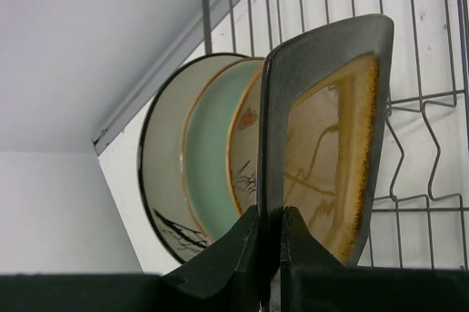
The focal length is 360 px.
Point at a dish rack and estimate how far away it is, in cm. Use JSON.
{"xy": [439, 217], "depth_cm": 35.0}
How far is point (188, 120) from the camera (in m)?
0.268
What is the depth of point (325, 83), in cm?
17.9
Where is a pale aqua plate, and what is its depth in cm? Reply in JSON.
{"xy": [204, 133], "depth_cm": 27.3}
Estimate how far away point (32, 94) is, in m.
0.549
